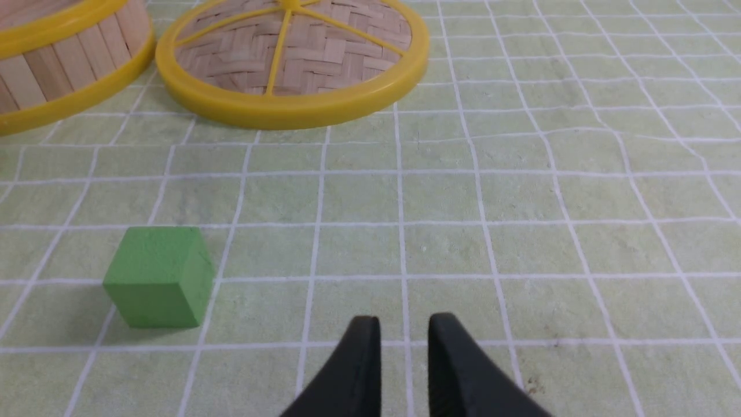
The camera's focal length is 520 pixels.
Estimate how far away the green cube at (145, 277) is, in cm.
23.8
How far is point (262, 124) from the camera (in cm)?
36.7
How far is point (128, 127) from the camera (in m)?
0.373
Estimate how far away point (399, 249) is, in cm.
28.7
